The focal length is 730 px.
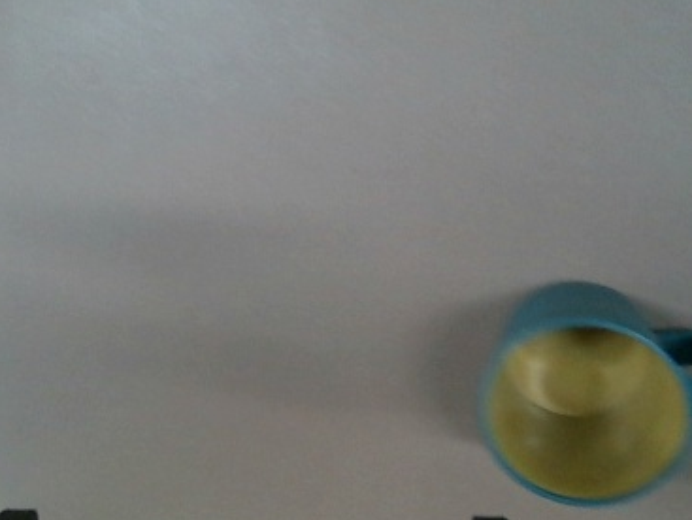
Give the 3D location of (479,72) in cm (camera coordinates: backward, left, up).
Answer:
(-38.5, -6.9, 9.7)

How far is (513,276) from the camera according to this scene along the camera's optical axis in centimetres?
39.6

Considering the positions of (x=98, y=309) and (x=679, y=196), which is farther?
(x=98, y=309)

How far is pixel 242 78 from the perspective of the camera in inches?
16.44

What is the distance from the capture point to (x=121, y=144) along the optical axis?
0.443 meters

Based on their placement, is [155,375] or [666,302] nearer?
[666,302]

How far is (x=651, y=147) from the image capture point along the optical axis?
1.212 ft

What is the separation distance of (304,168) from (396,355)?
4.66 inches

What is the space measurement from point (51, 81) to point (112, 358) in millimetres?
180

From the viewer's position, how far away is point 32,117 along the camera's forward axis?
457 millimetres

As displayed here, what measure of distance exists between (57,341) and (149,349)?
0.231 ft

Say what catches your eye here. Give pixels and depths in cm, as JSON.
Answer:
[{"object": "cup", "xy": [596, 415], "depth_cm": 37.9}]

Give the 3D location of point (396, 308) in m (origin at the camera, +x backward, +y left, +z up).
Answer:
(-0.414, -0.028, -0.027)

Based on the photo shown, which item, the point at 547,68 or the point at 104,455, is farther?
the point at 104,455

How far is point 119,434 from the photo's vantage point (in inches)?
18.74

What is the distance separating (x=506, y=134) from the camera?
38.6cm

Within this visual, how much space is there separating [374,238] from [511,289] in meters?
0.079

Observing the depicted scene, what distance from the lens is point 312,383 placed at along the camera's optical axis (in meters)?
0.434
